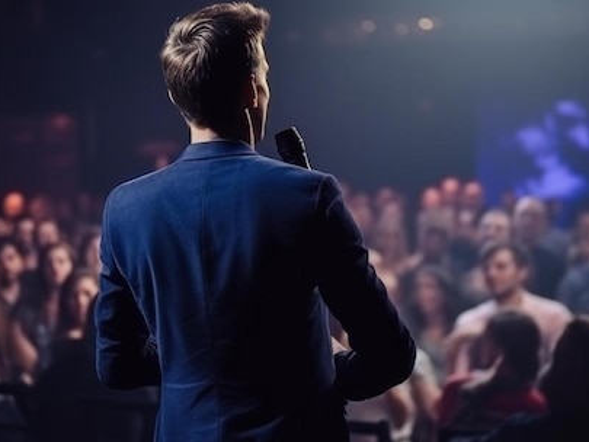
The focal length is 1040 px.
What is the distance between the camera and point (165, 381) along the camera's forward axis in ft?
4.42

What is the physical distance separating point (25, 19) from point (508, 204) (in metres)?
2.36

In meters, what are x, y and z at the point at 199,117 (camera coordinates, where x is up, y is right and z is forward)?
(0.13, -0.12, 1.33)

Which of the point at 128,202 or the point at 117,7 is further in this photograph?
the point at 117,7

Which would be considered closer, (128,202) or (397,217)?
(128,202)

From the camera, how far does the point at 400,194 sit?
15.9ft

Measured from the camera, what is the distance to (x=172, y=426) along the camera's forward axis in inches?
52.6

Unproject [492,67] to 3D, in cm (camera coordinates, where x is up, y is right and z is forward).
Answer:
(68, 88, 469)

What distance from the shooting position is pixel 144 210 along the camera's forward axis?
1325 millimetres

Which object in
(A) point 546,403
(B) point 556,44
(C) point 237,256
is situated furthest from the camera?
(B) point 556,44

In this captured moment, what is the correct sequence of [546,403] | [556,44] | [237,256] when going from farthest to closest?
1. [556,44]
2. [546,403]
3. [237,256]

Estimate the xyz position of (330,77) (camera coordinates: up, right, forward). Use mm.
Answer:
(675, 171, 4950)

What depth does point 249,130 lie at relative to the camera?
4.40 feet

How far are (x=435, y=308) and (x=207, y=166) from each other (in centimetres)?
319

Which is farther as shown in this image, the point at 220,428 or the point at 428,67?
the point at 428,67

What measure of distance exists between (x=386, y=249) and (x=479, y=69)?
931mm

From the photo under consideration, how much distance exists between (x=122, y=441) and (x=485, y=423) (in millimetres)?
1393

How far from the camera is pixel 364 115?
16.1 feet

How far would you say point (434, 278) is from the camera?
447 centimetres

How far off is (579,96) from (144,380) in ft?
12.5

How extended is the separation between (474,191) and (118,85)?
171 cm

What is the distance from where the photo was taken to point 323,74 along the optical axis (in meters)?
4.90

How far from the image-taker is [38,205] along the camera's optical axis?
4785mm
